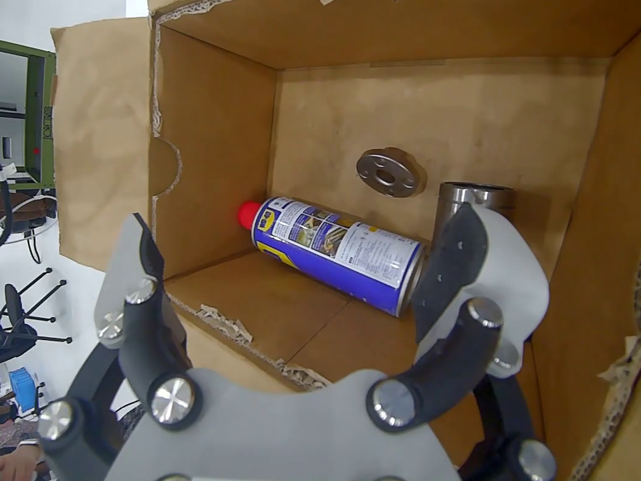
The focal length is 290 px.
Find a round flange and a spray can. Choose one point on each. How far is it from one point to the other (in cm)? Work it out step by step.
Round flange: at (392, 172), depth ≈ 25.3 cm
Spray can: at (337, 253), depth ≈ 24.9 cm
Difference across the image ≈ 8.6 cm
Depth difference = 25.3 − 24.9 = 0.4 cm
Straight-line distance = √(difference across the image² + depth difference²) = √(8.6² + 0.4²) = 8.6 cm
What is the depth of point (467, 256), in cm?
8.1
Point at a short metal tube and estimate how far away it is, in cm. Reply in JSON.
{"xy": [478, 194], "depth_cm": 20.1}
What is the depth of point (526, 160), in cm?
21.5
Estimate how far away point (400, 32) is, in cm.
19.0
